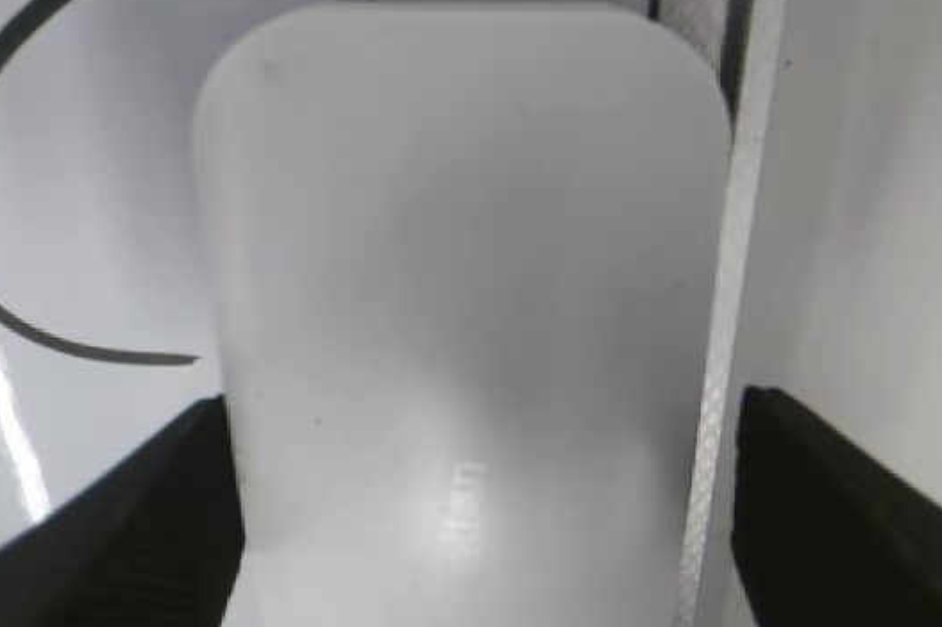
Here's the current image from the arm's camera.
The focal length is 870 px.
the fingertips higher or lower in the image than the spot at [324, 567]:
higher
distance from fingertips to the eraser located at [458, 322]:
1.0 in
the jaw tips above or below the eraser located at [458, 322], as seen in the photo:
below
